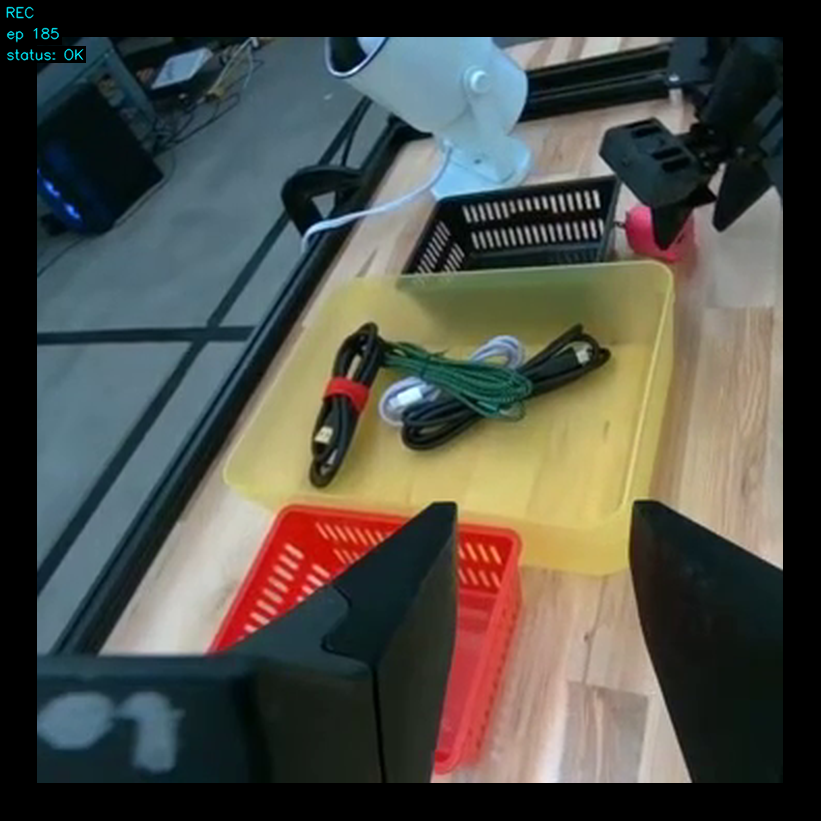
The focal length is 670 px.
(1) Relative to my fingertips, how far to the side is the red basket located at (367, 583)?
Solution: Left 2.4 centimeters
